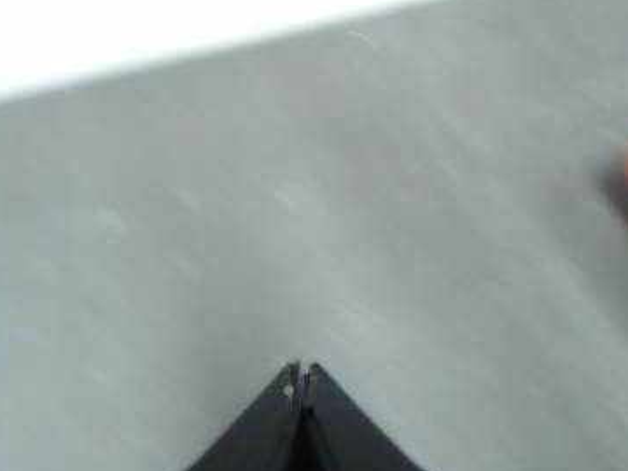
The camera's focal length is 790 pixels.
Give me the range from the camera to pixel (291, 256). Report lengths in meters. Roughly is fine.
It's 0.63 meters away.
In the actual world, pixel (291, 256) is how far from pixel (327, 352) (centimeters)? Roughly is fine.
About 9 centimeters, straight-line.
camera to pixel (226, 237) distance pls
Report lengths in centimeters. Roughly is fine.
Pixel (226, 237) sits about 65 centimeters away.
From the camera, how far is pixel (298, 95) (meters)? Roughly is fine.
Somewhere near 0.76 meters.
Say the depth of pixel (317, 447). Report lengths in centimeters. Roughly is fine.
10 centimeters.
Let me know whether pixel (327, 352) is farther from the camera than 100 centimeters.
Nope.
